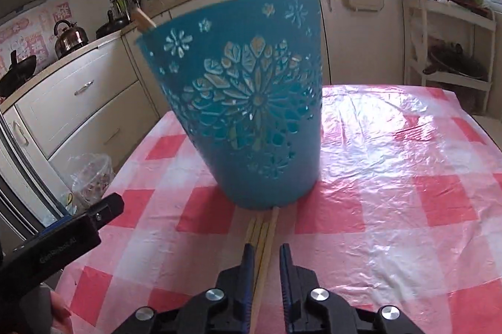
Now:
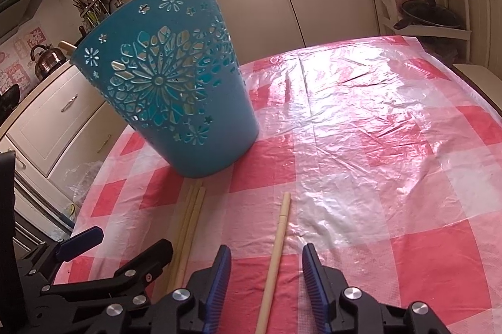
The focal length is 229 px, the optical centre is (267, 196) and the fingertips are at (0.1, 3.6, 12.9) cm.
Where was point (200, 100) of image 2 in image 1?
[291, 132]
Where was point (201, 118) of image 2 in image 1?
[285, 151]
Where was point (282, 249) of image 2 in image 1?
[358, 300]
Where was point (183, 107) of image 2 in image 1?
[273, 136]
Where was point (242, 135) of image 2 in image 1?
[311, 174]
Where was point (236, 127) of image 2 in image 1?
[309, 165]
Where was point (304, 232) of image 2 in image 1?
[377, 284]
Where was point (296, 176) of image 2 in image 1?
[365, 226]
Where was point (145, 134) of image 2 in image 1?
[207, 152]
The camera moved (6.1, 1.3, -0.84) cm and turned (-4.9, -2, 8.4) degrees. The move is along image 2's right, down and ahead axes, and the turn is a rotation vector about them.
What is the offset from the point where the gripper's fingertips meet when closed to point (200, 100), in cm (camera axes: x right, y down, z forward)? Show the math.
In image 1: (291, 132)
Lens distortion: too large to triangulate
Estimated depth: about 14.8 cm
Right of the camera: about -4.8 cm
Down from the camera: about -6.9 cm
Offset = (right, down, depth) - fingertips = (-4.8, -6.9, 14.8) - (0.1, 3.6, 12.9) = (-4.9, -10.5, 1.9) cm
Between the fingers? no
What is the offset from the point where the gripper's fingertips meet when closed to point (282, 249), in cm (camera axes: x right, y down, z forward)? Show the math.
In image 1: (358, 300)
Lens distortion: too large to triangulate
Estimated depth: about 13.7 cm
Right of the camera = (x - centre x) * depth / focal length = (282 - 267) * 13.7 / 229 = 0.9 cm
Down from the camera = (y - centre y) * depth / focal length = (249 - 196) * 13.7 / 229 = 3.2 cm
Offset = (right, down, depth) - fingertips = (0.9, 3.2, 13.7) - (0.1, 3.6, 12.9) = (0.8, -0.4, 0.8) cm
Between the fingers? maybe
